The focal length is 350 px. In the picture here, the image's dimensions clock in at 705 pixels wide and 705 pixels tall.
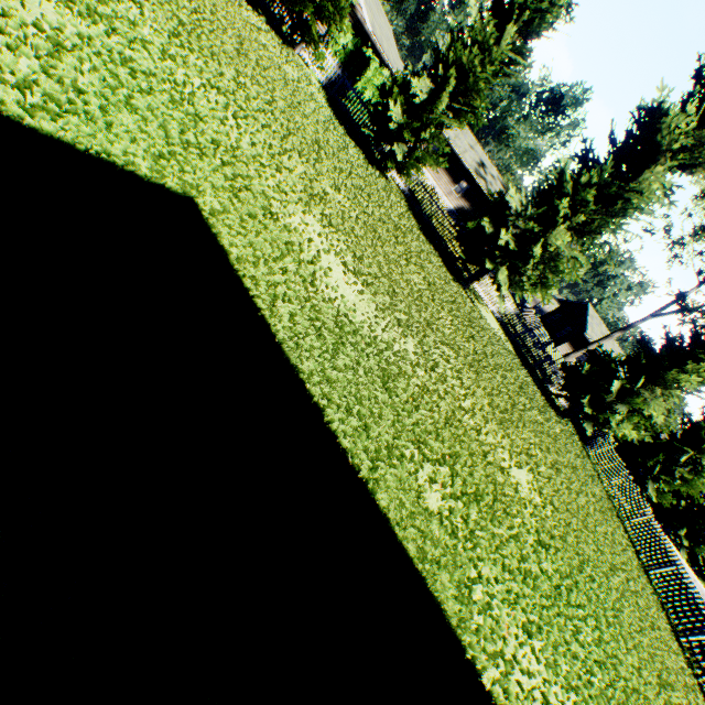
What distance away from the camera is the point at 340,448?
13.2 ft

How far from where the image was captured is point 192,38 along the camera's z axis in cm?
742

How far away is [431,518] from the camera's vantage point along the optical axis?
469 centimetres

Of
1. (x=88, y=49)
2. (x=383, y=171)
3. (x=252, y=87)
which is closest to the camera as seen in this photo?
(x=88, y=49)

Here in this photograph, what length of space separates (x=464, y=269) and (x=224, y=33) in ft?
50.3

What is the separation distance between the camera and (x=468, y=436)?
730 cm

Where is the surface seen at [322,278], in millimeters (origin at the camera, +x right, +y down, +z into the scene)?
(-526, -1291, 6121)

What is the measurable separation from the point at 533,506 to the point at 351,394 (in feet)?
20.2

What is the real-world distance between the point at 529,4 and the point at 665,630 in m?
21.9

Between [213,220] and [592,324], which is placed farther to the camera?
[592,324]

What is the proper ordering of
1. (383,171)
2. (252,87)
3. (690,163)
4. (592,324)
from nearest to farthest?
(252,87) < (690,163) < (383,171) < (592,324)

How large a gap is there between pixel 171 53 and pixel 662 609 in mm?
21715

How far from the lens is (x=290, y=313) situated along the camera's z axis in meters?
4.72

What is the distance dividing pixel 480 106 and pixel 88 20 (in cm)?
1459

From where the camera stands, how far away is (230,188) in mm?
5406

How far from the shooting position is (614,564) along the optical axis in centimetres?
1076

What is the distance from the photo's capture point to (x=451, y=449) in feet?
20.3

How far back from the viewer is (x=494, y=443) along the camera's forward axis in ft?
27.5

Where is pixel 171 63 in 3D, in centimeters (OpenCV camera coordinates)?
(-318, -507, 618)

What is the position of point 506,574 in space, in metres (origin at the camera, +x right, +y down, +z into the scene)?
(2.41, 3.48, 5.52)

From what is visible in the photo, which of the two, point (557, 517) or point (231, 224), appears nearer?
point (231, 224)

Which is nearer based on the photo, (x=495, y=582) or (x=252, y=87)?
(x=495, y=582)

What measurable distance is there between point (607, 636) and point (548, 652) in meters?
3.55
